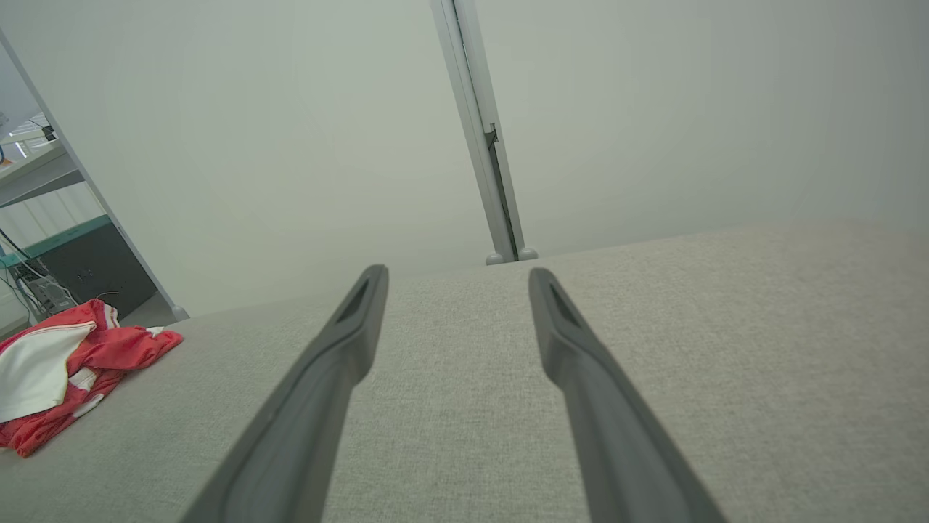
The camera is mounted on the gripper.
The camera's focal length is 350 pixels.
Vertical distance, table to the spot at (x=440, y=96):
200mm
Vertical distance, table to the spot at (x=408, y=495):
0mm
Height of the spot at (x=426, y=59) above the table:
261mm
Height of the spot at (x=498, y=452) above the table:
0mm
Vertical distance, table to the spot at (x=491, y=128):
126mm
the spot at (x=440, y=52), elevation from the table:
264mm
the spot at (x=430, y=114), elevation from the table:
176mm
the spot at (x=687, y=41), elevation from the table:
183mm
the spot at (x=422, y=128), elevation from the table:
155mm
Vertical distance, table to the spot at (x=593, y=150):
51mm
